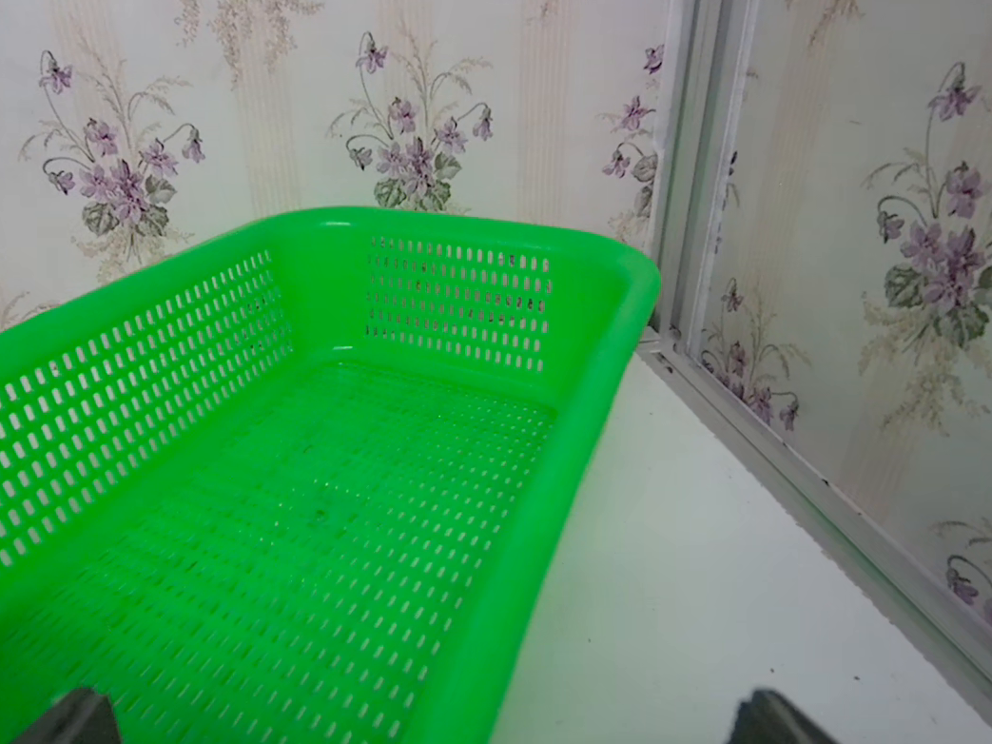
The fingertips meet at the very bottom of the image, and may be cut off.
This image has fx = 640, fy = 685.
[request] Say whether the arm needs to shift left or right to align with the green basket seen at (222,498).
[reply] Left.
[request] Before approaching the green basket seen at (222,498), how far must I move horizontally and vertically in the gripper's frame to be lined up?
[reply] Left: 4.0 in and down: 4.9 in.
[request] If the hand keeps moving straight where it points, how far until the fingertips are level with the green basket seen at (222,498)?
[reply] 8.2 in.
